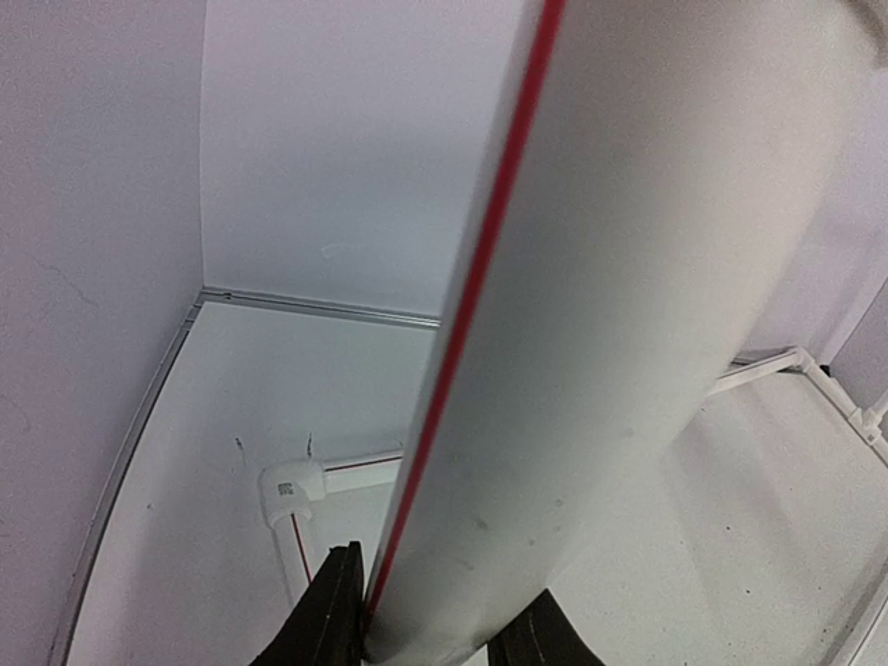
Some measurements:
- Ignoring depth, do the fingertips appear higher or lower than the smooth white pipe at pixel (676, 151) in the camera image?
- In the camera image, the fingertips appear lower than the smooth white pipe at pixel (676, 151).
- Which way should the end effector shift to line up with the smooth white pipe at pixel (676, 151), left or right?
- The answer is right.
